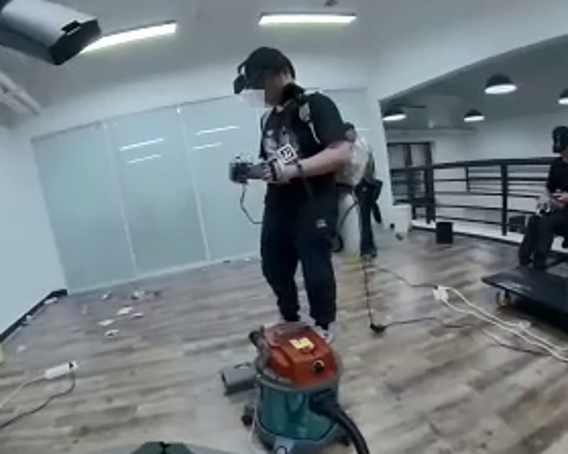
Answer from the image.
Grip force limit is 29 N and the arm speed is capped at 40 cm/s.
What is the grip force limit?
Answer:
29 N
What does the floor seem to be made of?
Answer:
It looks like wood or wood-effect planks.
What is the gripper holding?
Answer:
Nothing that can be seen.
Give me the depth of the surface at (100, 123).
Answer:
Estimated at 380 centimeters.
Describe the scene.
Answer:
A person in dark clothes and a cap stands in a room, holding a device in front of them, with other people further back. A red and teal machine with a black hose sits on the floor in the foreground. Cables and white scraps are scattered across the floor, with frosted panels along the wall behind.
